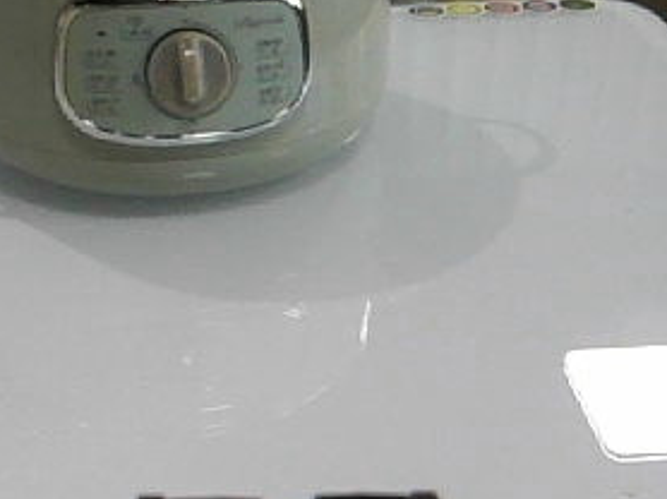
Tell me if point x=329, y=267 is beyond 320mm from the camera.
yes
From where the camera is, is point x=526, y=337 the more distant one compared to point x=641, y=176?
no
What's the camera's distance to point x=425, y=104? A rough figure will do.
approximately 728mm
How far does the camera sit from point x=159, y=73? A rough figure will do.
approximately 539mm
Please determine how far apart point x=641, y=176 and point x=159, y=73 are. A rough figure will do.
approximately 276mm
Estimate the true distance between point x=490, y=334 and point x=526, y=337. A rough figure will do.
approximately 15mm
